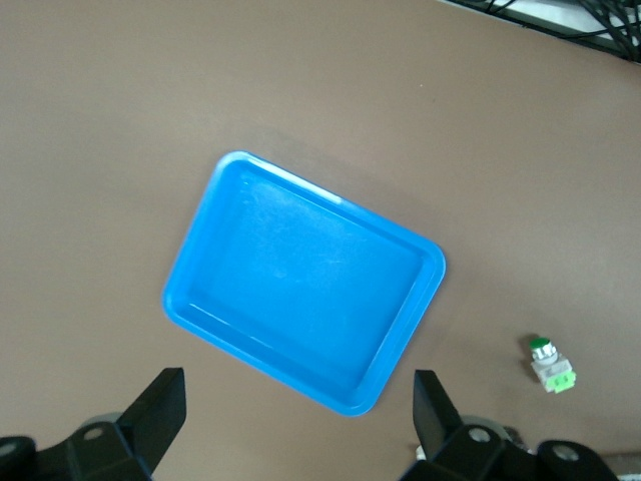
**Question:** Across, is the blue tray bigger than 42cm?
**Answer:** no

